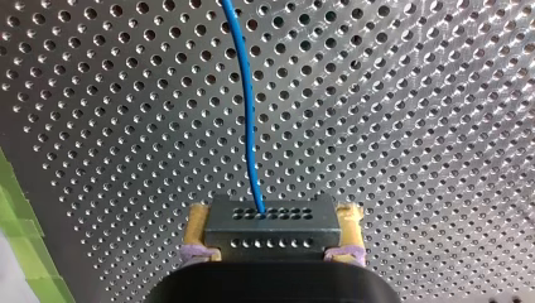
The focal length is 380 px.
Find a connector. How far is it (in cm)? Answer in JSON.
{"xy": [271, 227], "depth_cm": 11.0}
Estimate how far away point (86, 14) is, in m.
0.288
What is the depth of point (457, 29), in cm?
30.2
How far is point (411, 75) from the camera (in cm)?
31.8
